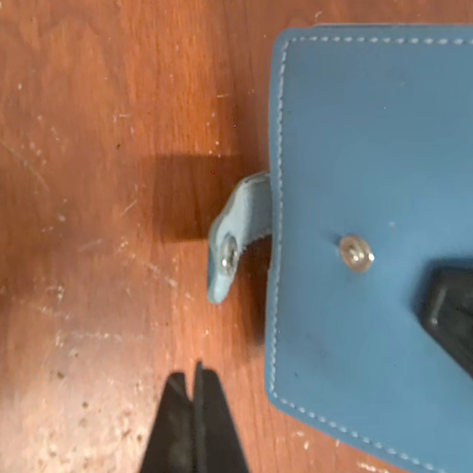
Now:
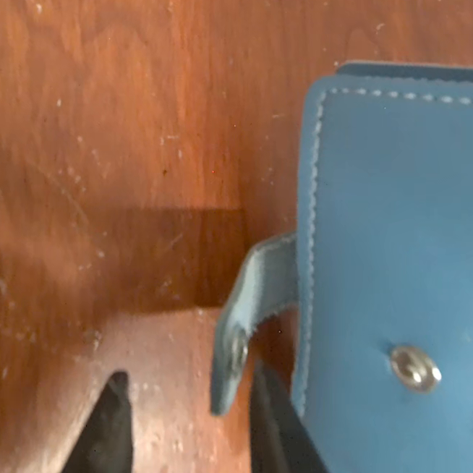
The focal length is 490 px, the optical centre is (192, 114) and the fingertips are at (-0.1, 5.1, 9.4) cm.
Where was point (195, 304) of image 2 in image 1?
[150, 262]
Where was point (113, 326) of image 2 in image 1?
[75, 282]
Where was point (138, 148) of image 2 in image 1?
[93, 125]
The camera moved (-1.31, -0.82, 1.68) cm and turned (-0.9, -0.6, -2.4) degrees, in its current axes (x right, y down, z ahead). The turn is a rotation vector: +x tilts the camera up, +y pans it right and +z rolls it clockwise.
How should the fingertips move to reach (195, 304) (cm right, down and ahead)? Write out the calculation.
Same point in image 1: (150, 262)
Lens distortion: small
Without the rotation = (150, 262) rotated by (0.9, 0.6, 2.4) degrees = (149, 252)
Shift in y = 252 - 304 = -52 px
Pixels from centre = 252 - 114 = 138 px
Depth = (focal length * move down - pixels from centre * move ahead) / shift = (490 * (-0.82) - 138 * 1.68) / (-52) = (-401.8 - 231.84) / (-52) = -633.64 / (-52) = 12.2 cm
Right of the camera ~ 0.1 cm
Down from the camera ~ 4.4 cm
Offset = (right, down, depth) - fingertips = (0.1, 4.4, 12.2) - (-0.1, 5.1, 9.4) = (0.2, -0.7, 2.8) cm
Would the fingertips close on that exact spot? no
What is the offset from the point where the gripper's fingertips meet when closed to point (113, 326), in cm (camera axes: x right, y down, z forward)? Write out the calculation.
Same point in image 1: (75, 282)
Lens distortion: small
Without the rotation = (75, 282) rotated by (0.9, 0.6, 2.4) degrees = (74, 268)
Shift in y = 268 - 326 = -58 px
Pixels from centre = 268 - 114 = 154 px
Depth = (focal length * move down - pixels from centre * move ahead) / shift = (490 * (-0.82) - 154 * 1.68) / (-58) = (-401.8 - 258.72) / (-58) = -660.52 / (-58) = 11.4 cm
Right of the camera ~ -1.8 cm
Down from the camera ~ 4.6 cm
Offset = (right, down, depth) - fingertips = (-1.8, 4.6, 11.4) - (-0.1, 5.1, 9.4) = (-1.7, -0.5, 2.0) cm
Would the fingertips close on that exact spot? no
